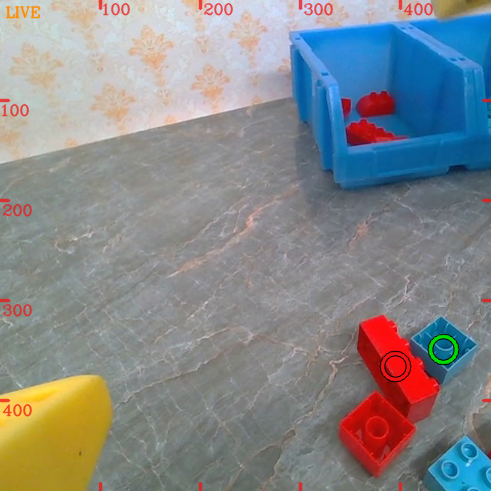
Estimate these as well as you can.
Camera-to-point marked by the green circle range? I'd say 264 millimeters.
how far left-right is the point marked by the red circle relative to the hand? For the point marked by the red circle: 54 millimeters right.
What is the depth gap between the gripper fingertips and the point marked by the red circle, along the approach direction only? It's 123 millimeters.
